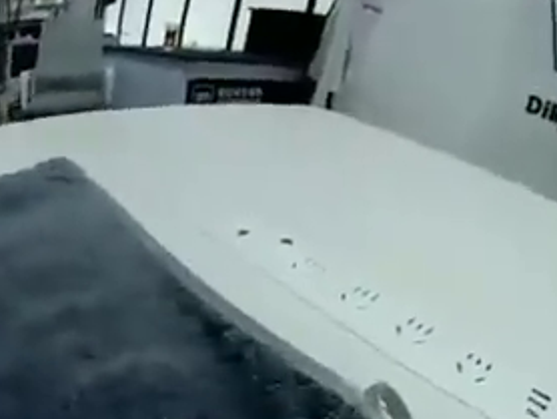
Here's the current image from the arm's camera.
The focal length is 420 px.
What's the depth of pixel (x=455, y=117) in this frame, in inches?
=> 89.4 in
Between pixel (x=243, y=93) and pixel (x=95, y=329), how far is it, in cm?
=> 224.0 cm
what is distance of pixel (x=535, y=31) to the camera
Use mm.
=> 1888 mm
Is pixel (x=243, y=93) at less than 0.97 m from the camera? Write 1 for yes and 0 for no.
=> 0
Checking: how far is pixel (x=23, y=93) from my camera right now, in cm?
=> 221.3 cm
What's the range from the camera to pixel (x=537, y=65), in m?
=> 1.930 m
